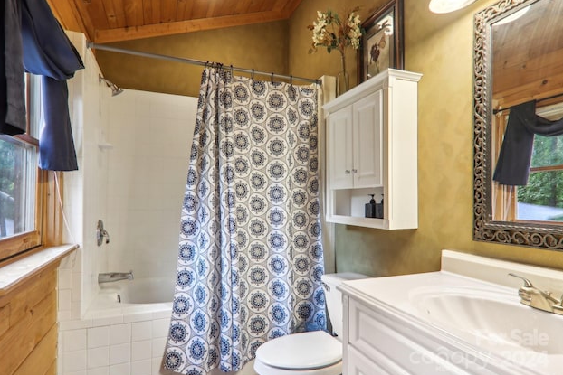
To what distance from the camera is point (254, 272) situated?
2023mm

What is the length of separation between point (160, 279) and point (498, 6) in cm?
289

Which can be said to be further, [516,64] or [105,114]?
[105,114]

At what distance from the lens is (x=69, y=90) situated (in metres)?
1.70

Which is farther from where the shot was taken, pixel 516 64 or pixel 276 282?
pixel 276 282

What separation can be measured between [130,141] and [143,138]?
0.35ft

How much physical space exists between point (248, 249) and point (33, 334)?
110cm

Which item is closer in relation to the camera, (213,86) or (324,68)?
(213,86)

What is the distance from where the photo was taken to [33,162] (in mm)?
1479

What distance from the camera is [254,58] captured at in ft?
10.5

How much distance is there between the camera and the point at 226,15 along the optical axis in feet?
9.92

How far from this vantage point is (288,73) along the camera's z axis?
332 cm

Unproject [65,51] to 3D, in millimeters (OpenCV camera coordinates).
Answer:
(-876, -555, 1288)

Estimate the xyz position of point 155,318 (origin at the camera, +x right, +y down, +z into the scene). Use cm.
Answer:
(-73, 76, 182)

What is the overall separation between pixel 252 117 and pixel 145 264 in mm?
1671

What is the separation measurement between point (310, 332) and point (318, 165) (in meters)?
1.06

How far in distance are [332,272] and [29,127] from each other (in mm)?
1937

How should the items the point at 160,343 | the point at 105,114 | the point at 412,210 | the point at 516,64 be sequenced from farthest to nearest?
1. the point at 105,114
2. the point at 160,343
3. the point at 412,210
4. the point at 516,64

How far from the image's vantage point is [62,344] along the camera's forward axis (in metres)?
1.66

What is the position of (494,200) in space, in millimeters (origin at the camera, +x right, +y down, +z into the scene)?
(797, 47, 1193)

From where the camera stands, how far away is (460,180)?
1.34m

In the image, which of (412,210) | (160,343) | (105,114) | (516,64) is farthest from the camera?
(105,114)

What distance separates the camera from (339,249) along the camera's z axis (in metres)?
2.22
